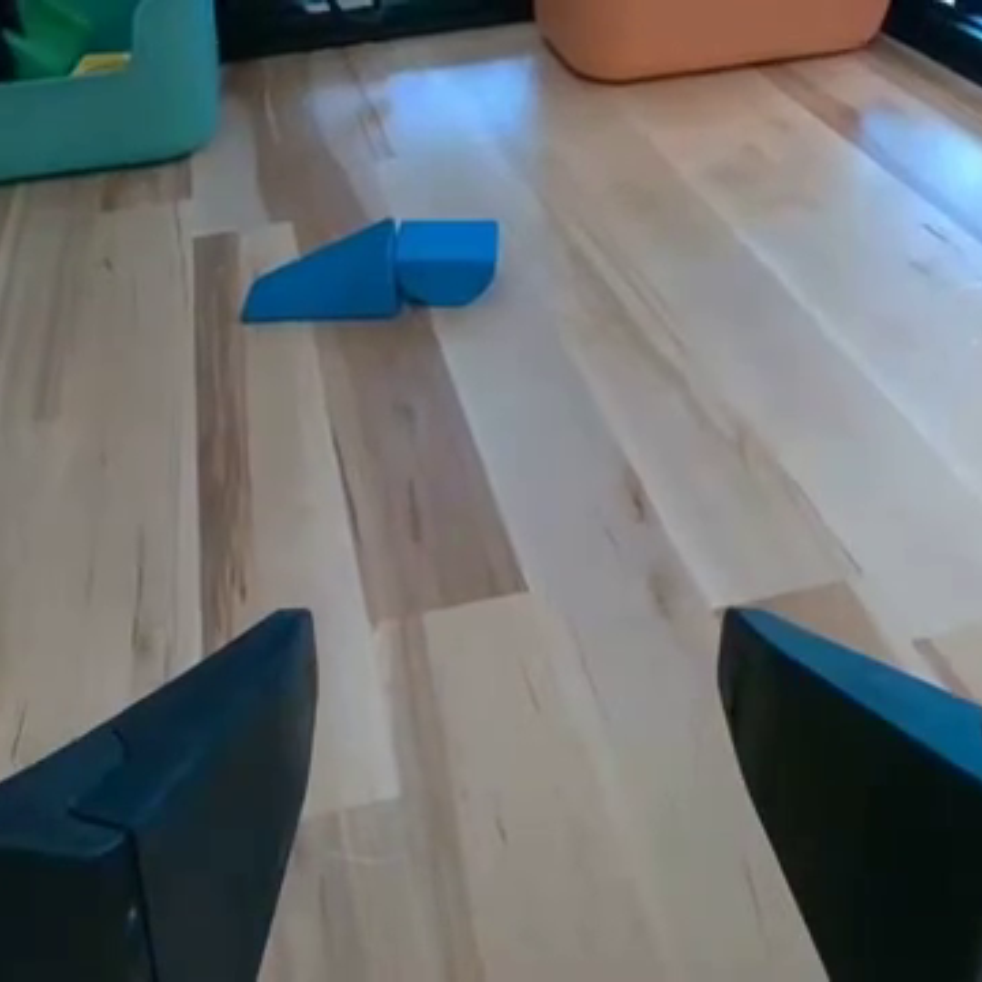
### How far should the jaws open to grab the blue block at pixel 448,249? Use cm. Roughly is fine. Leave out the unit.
4

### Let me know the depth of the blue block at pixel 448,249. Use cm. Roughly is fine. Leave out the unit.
33

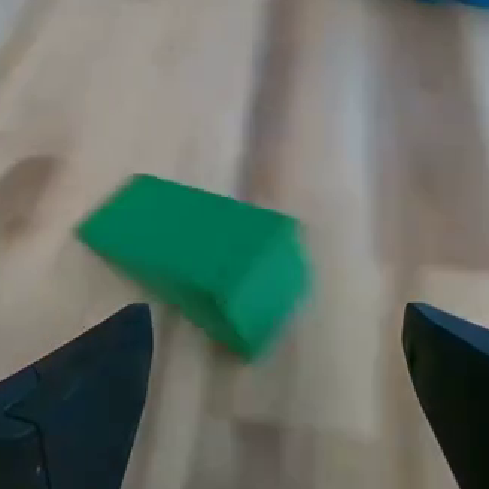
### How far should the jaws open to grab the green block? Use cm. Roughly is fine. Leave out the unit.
3

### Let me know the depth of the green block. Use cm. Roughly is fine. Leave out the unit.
12

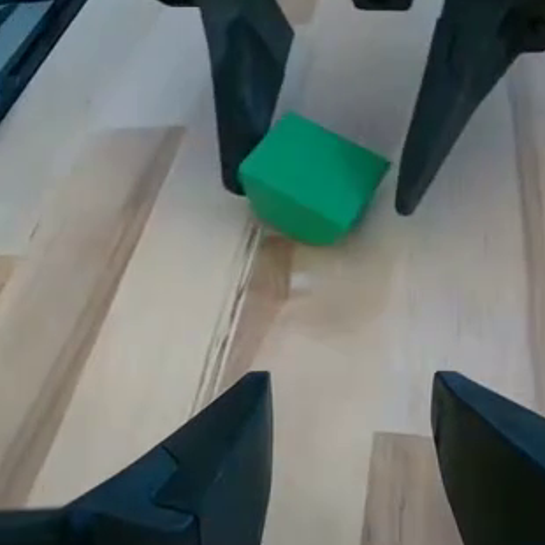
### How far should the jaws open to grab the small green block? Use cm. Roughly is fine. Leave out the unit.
4

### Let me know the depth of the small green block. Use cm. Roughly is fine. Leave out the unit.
17

